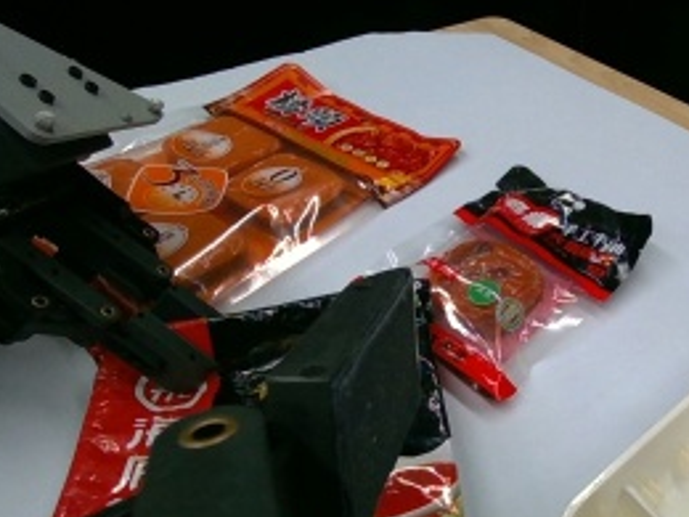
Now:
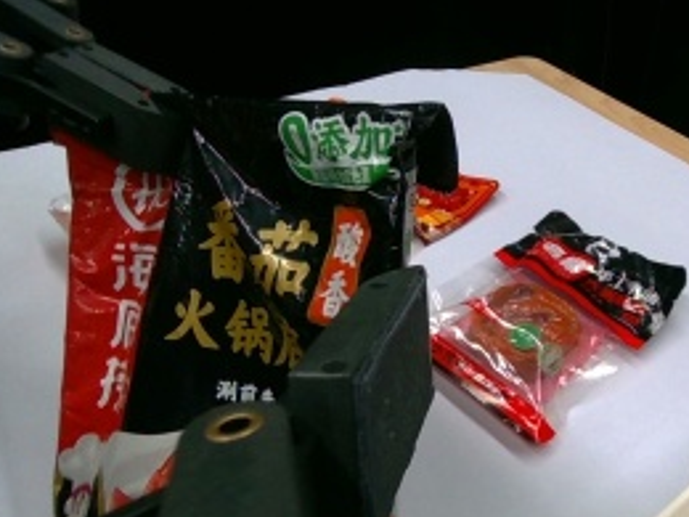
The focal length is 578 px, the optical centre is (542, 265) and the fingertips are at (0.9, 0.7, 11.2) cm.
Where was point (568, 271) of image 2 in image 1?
[531, 226]
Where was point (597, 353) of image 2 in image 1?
[560, 306]
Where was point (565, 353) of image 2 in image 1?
[527, 308]
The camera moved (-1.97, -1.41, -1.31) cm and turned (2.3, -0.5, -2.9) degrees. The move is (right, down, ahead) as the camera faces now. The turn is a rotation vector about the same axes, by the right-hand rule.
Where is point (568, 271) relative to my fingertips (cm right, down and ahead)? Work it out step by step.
Match in image 1: (531, 226)
Lens distortion: small
With the camera's turn undone = (531, 226) rotated by (-2.3, 0.5, 2.9) degrees = (537, 249)
Parallax in x = 537 - 568 = -31 px
Pixels from centre = 537 - 542 = -5 px
Depth = (focal length · move right - pixels from centre · move ahead) / parallax = (578 · (-1.97) - (-5) · (-1.31)) / (-31) = (-1138.66 - 6.55) / (-31) = -1145.21 / (-31) = 36.9 cm
Right of the camera = (x - centre x) · depth / focal length = (568 - 542) · 36.9 / 578 = 1.7 cm
Down from the camera = (y - centre y) · depth / focal length = (271 - 265) · 36.9 / 578 = 0.4 cm
From the fingertips = (right, down, depth) - fingertips = (1.7, 0.4, 36.9) - (0.9, 0.7, 11.2) = (0.8, -0.3, 25.7) cm
Would closing now pinch that exact spot? no
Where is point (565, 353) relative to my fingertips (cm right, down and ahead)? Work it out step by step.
Match in image 1: (527, 308)
Lens distortion: small
With the camera's turn undone = (527, 308) rotated by (-2.3, 0.5, 2.9) degrees = (529, 331)
Parallax in x = 529 - 565 = -36 px
Pixels from centre = 529 - 542 = -13 px
Depth = (focal length · move right - pixels from centre · move ahead) / parallax = (578 · (-1.97) - (-13) · (-1.31)) / (-36) = (-1138.66 - 17.03) / (-36) = -1155.69 / (-36) = 32.1 cm
Right of the camera = (x - centre x) · depth / focal length = (565 - 542) · 32.1 / 578 = 1.3 cm
Down from the camera = (y - centre y) · depth / focal length = (353 - 265) · 32.1 / 578 = 4.9 cm
From the fingertips = (right, down, depth) - fingertips = (1.3, 4.9, 32.1) - (0.9, 0.7, 11.2) = (0.4, 4.2, 20.9) cm
Would closing now pinch that exact spot? no
